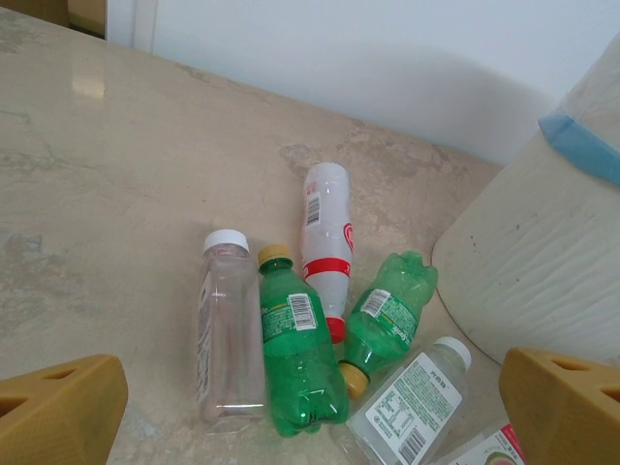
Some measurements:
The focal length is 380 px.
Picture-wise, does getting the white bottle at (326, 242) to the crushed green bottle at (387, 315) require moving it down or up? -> Down.
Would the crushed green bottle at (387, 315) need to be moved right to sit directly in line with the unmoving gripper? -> Nope.
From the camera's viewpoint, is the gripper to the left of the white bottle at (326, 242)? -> Yep.
